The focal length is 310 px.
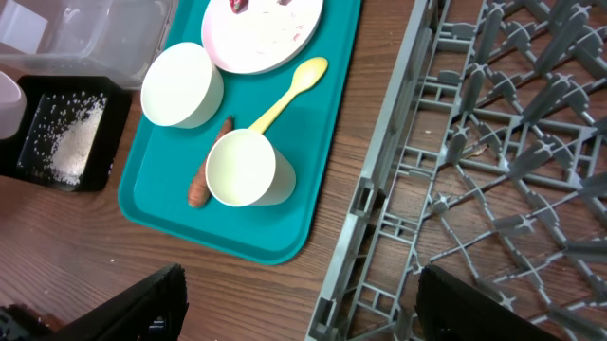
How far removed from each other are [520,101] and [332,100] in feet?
0.620

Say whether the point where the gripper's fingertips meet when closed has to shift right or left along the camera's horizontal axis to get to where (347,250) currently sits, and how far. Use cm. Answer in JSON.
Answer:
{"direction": "right", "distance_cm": 3.5}

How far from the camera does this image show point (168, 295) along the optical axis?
8.4cm

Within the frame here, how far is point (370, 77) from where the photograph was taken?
36.0 cm

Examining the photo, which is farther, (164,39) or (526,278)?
(164,39)

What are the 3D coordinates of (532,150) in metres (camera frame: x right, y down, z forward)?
(0.165, -0.013, 0.217)

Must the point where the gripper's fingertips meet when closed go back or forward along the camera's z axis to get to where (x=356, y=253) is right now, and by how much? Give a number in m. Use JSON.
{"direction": "forward", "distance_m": 0.158}

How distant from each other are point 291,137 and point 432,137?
0.159 meters

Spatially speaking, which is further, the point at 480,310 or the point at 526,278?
the point at 526,278

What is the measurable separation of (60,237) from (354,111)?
50.6cm

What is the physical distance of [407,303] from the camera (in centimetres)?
29.0

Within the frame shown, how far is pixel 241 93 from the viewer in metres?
0.419

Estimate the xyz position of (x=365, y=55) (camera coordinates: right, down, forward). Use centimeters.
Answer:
(7.8, -13.7, 36.8)

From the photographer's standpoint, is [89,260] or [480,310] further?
[89,260]

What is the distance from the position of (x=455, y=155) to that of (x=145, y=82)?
0.401m

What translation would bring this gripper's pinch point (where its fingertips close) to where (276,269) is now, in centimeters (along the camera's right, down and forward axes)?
(-2.7, 8.0, 25.5)

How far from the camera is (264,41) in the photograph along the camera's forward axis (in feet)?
1.382

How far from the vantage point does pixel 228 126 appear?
1.311ft

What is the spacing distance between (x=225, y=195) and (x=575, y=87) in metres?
0.320

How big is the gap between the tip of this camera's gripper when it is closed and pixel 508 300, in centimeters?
16.9

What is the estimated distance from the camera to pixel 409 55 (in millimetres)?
244

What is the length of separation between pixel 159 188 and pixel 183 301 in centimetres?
37.8

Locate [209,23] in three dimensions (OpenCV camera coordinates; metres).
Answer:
(-0.135, -0.215, 0.451)

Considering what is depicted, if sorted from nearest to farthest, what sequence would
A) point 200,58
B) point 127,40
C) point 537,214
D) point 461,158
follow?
1. point 537,214
2. point 461,158
3. point 200,58
4. point 127,40

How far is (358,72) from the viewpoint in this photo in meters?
0.366

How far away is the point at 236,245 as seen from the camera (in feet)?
1.196

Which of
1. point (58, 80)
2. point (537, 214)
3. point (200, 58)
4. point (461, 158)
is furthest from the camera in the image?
point (58, 80)
